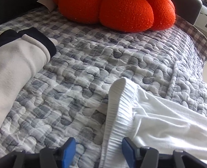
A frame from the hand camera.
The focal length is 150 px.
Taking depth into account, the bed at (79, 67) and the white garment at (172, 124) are 0.16 m apart.
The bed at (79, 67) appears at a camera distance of 0.24 m.
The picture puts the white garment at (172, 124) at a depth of 0.16 m.
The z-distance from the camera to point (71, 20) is 0.36 m.
